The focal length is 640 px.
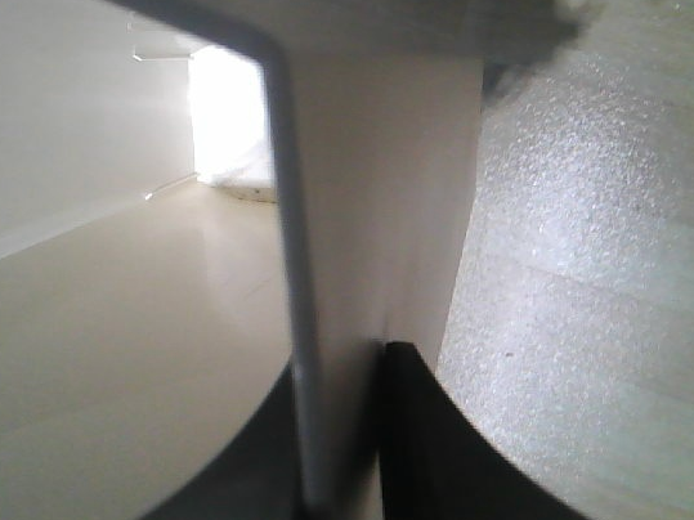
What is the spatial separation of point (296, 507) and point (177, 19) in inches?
2.23

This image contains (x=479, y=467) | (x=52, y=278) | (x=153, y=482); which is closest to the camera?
(x=479, y=467)

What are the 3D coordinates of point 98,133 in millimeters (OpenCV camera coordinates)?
(-165, -85, 426)

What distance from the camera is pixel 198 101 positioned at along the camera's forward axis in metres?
0.56

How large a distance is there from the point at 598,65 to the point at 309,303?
73.1cm

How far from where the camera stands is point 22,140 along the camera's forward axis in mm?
366

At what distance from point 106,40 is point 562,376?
0.61 m

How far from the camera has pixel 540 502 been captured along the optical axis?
0.231 ft

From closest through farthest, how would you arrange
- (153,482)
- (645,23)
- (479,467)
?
(479,467) → (153,482) → (645,23)

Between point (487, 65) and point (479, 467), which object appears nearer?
point (479, 467)

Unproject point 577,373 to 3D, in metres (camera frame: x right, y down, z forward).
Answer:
(0.271, 0.134, 0.759)

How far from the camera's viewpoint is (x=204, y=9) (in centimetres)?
7.4

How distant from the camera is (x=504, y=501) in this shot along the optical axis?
7.0cm

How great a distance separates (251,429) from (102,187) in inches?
15.70

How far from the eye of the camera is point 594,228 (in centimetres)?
73.5

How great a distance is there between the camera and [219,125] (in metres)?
0.58

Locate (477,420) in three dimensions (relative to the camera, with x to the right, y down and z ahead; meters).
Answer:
(0.160, 0.196, 0.795)

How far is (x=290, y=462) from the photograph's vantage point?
8.0 centimetres

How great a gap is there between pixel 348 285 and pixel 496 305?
70.1 cm

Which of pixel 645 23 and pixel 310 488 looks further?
pixel 645 23

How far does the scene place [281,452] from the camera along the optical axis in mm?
81

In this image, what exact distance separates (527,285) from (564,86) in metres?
0.23

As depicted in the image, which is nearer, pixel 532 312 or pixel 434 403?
pixel 434 403
